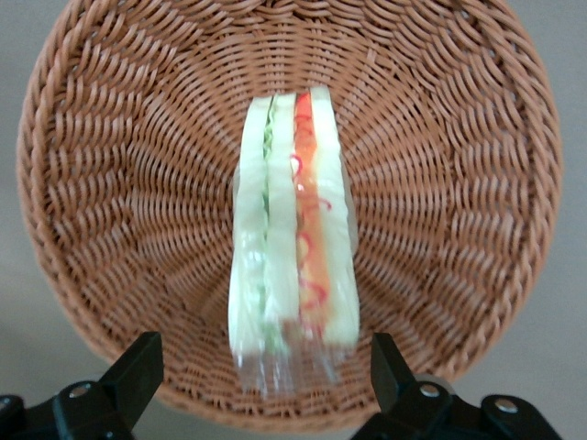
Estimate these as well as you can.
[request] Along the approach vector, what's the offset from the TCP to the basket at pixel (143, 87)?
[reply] 3.2 inches.
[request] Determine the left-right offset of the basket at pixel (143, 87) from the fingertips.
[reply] Left: 3.3 inches.
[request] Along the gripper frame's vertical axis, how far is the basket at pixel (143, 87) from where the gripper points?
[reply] Up: 5.0 inches.
